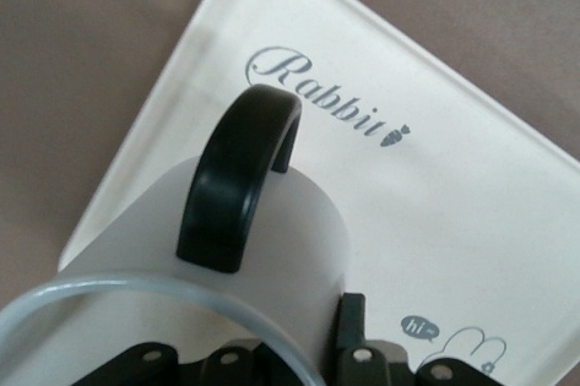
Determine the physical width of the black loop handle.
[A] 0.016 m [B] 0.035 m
A
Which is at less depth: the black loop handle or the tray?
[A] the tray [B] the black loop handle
B
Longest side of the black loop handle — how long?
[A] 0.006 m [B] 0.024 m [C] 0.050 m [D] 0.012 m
C
